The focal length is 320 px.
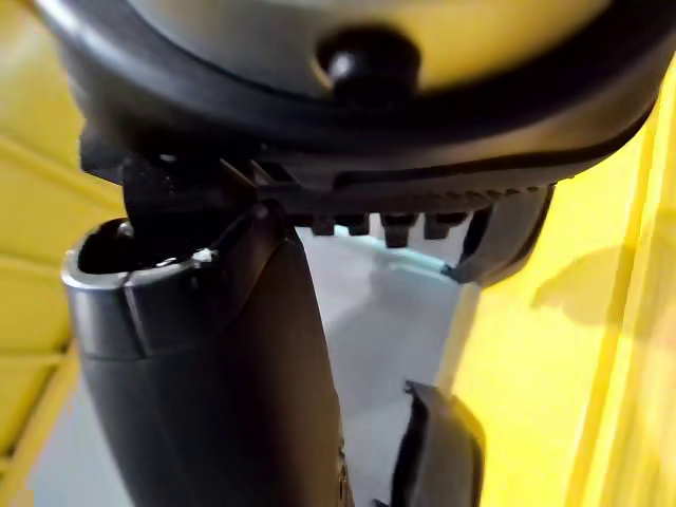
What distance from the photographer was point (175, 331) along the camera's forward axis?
0.051m

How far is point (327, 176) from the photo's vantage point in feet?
0.211

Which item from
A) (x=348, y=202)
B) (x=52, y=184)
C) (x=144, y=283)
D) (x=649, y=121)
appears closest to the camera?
(x=144, y=283)

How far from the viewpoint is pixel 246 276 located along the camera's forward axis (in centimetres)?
5.8

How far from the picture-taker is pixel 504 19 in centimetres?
4.6

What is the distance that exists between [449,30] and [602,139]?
43 millimetres

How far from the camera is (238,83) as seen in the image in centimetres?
5.3

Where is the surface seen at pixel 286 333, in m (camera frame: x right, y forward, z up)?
(-0.012, 0.067, -0.016)

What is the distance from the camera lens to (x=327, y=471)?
82 millimetres

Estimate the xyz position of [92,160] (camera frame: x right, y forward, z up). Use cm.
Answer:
(-6.1, 7.7, 2.4)

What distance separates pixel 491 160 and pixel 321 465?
0.080 m

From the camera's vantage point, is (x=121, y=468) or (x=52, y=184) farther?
(x=52, y=184)

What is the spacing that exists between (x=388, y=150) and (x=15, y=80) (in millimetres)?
245

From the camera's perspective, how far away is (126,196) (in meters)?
0.063

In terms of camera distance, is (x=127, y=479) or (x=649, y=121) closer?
(x=127, y=479)

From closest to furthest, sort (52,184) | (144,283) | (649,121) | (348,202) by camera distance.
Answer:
1. (144,283)
2. (348,202)
3. (649,121)
4. (52,184)

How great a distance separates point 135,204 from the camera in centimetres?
6.3

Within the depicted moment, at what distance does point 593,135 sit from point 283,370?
0.078m

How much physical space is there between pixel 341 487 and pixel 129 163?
10.1 cm

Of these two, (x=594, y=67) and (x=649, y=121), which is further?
(x=649, y=121)

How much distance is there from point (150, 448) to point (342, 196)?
0.201ft

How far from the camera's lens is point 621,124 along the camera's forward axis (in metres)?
0.063

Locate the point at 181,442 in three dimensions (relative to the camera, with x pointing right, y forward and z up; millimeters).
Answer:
(-29, 57, -33)
